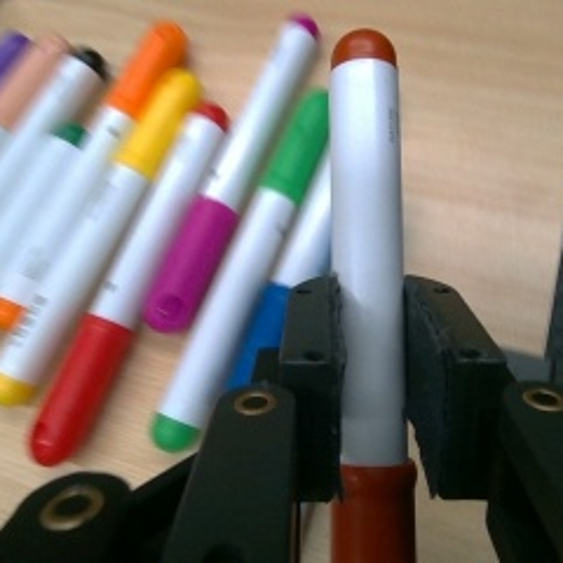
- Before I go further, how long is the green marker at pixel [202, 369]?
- Around 134 mm long.
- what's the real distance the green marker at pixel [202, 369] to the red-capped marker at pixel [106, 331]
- Looks like 35 mm.
